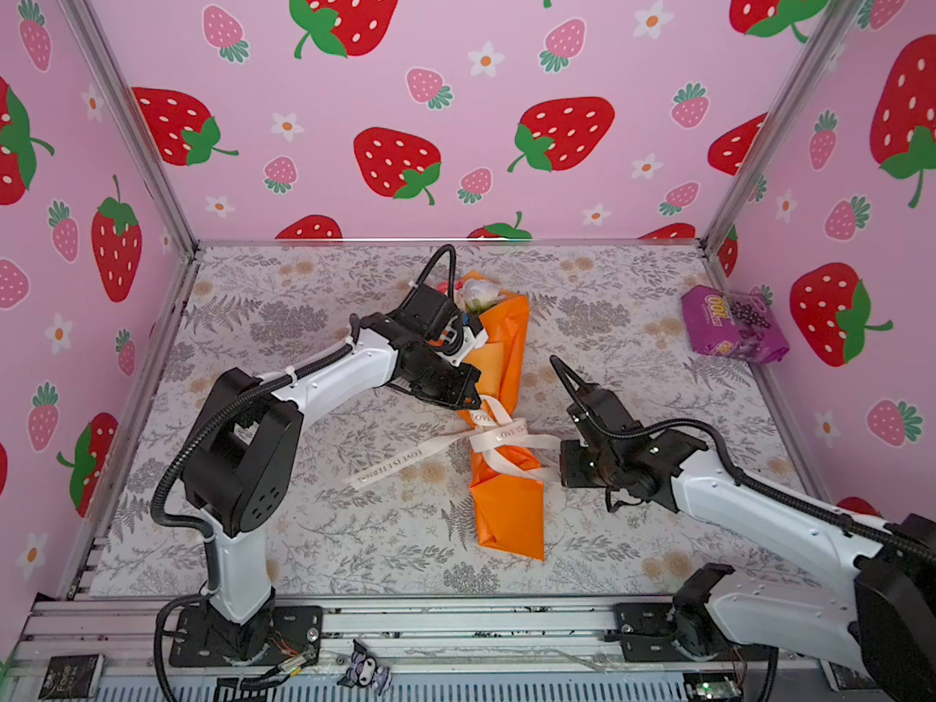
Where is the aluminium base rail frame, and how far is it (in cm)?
(78, 654), 73.3 cm
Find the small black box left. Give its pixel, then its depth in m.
(66, 676), 0.706 m
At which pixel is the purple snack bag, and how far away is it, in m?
(732, 325), 1.021 m
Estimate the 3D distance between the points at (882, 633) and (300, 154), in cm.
106.1
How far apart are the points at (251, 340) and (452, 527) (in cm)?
51.9
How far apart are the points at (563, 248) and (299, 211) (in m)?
0.596
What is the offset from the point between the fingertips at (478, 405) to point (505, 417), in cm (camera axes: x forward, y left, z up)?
-0.2, -4.3, -2.0
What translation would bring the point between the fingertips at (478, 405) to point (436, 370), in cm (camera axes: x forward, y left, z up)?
-9.9, 7.0, 6.9
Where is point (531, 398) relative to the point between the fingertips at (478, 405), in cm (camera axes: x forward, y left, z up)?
11.1, -10.8, -1.0
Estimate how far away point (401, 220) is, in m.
1.228
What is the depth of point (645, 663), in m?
0.736
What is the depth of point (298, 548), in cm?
82.9
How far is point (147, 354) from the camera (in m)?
1.107
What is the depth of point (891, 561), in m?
0.457
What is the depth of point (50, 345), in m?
0.819
